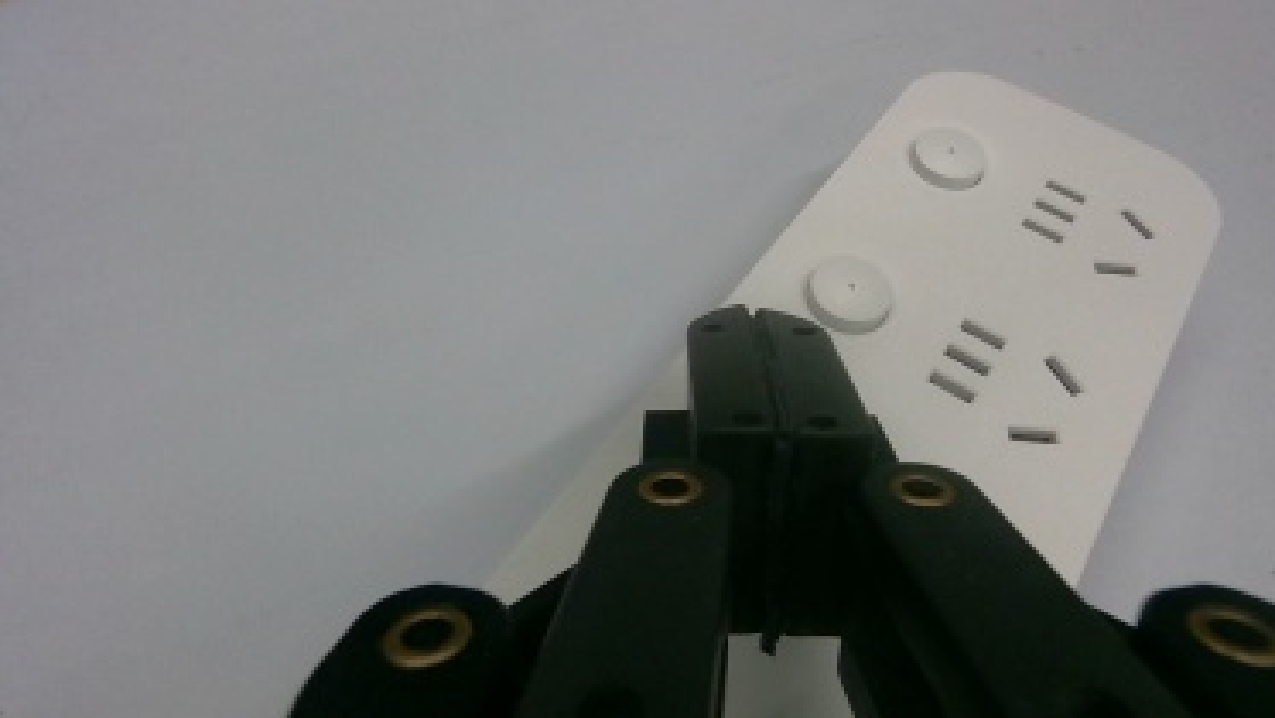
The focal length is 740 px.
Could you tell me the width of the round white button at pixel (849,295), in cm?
1.4 cm
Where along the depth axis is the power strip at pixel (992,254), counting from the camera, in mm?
136 mm
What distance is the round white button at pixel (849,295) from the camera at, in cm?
12.8 cm
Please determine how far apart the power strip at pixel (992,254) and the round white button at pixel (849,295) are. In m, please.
0.031 m
